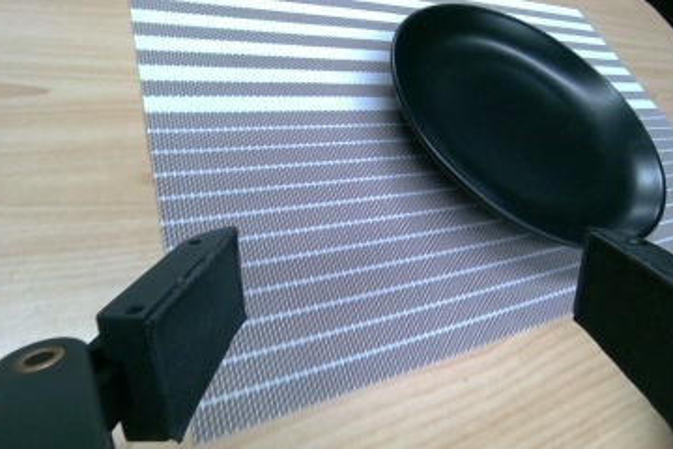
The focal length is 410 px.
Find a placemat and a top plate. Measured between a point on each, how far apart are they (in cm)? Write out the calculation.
Placemat: at (395, 277), depth: about 20.0 cm
Top plate: at (526, 126), depth: about 29.4 cm
Offset in the image plane: about 14.0 cm
Depth offset = 29.4 - 20.0 = 9.4 cm
Total distance = sqrt(offset in the image plane^2 + depth offset^2) = sqrt(14.0^2 + 9.4^2) = 16.9 cm
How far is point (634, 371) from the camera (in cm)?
8.0
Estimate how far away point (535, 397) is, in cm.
19.5
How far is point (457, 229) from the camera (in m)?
0.229
